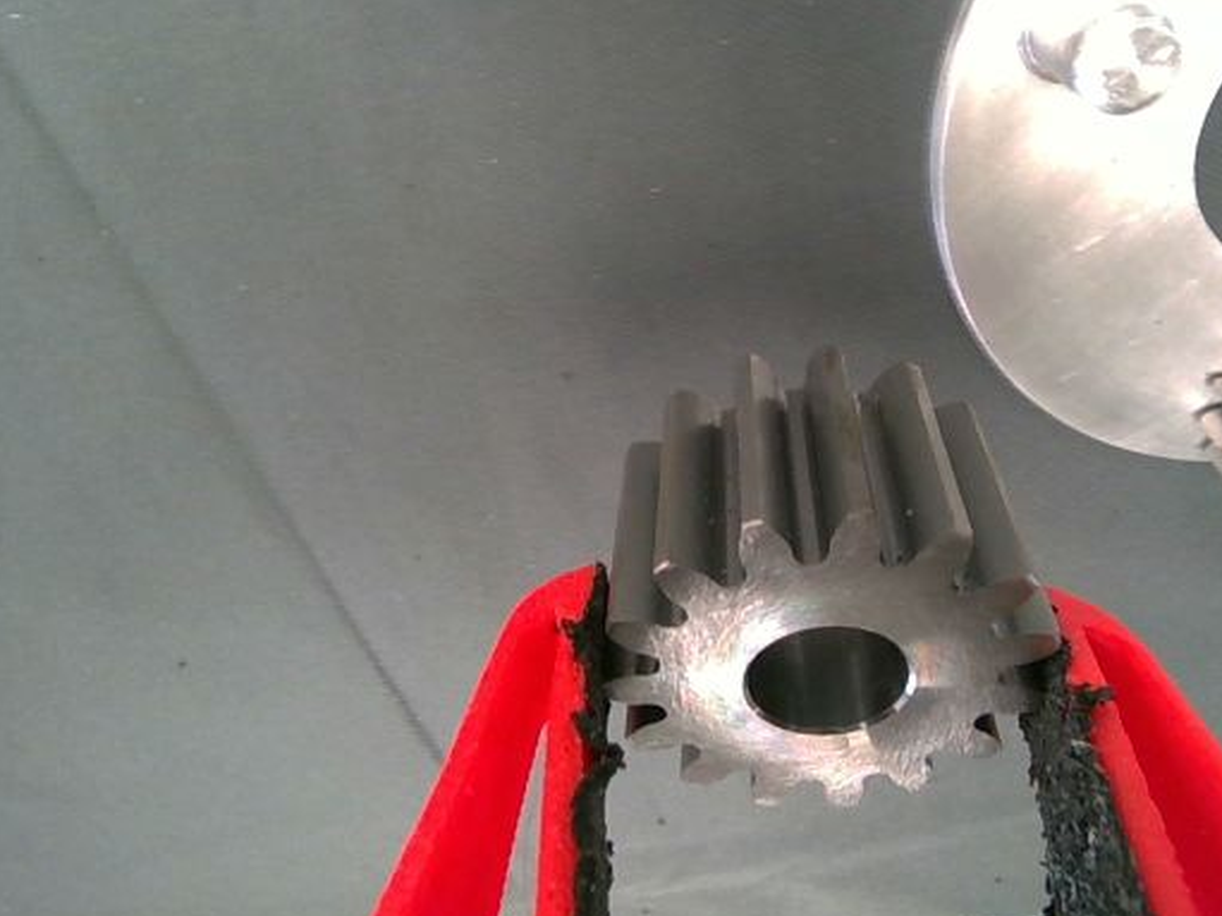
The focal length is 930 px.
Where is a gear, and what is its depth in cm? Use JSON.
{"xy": [780, 579], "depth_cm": 8.0}
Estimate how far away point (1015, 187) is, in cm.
15.6
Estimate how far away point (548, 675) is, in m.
0.08
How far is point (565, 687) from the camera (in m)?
0.08
